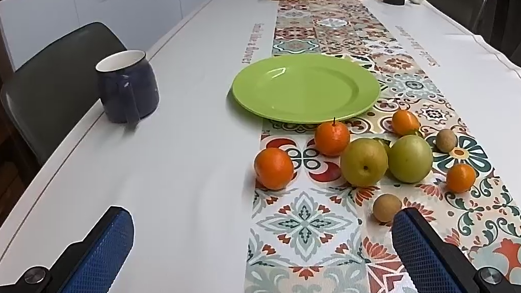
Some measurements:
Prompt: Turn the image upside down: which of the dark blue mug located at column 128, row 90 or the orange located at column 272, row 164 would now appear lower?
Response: the dark blue mug

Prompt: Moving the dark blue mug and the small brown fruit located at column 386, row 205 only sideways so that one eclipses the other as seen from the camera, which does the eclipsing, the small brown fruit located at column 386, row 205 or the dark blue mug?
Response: the small brown fruit

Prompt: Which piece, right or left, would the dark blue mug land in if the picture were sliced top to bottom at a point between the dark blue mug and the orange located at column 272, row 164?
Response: left

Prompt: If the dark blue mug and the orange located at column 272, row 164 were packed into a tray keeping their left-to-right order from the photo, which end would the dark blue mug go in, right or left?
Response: left

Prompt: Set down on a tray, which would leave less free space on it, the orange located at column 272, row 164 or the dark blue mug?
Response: the dark blue mug

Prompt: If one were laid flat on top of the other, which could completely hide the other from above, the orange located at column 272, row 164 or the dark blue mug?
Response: the dark blue mug

